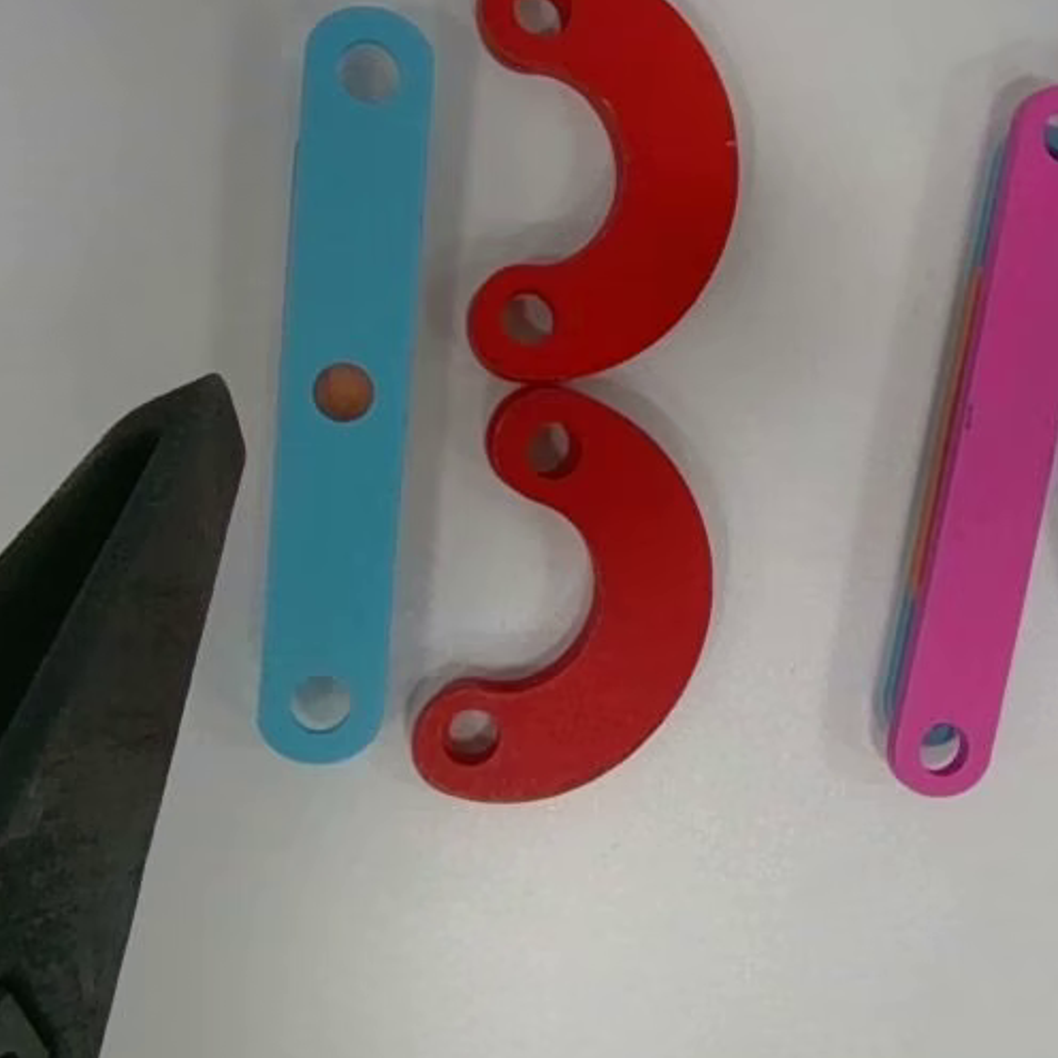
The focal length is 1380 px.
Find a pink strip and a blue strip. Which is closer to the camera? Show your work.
Pink strip: at (999, 449), depth ≈ 25.0 cm
Blue strip: at (363, 54), depth ≈ 21.9 cm
Comparison: 21.9 < 25.0
Answer: blue strip
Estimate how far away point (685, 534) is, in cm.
23.9
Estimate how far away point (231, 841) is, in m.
0.231
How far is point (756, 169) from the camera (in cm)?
24.5
